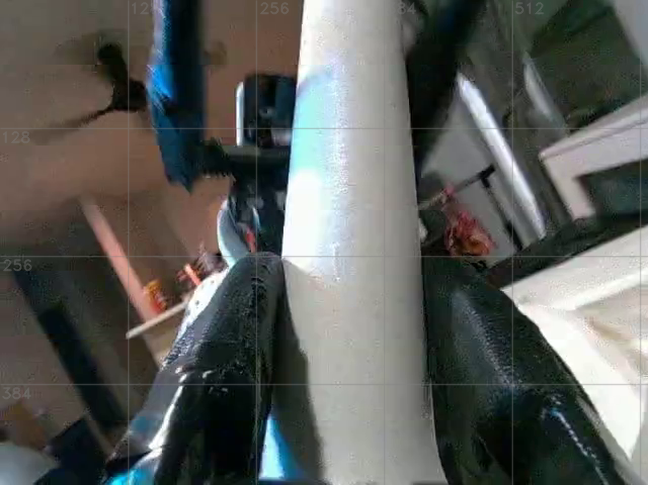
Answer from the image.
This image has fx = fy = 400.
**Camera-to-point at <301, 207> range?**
11.3 cm

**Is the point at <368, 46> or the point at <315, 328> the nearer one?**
The point at <315, 328>

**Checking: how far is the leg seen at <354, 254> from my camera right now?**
10.1 cm

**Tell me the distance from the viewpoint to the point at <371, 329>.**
9.3 cm

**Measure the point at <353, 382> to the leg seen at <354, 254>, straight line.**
3.1 cm

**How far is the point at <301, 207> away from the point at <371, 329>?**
4.0 cm

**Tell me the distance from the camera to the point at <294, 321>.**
9.8 cm

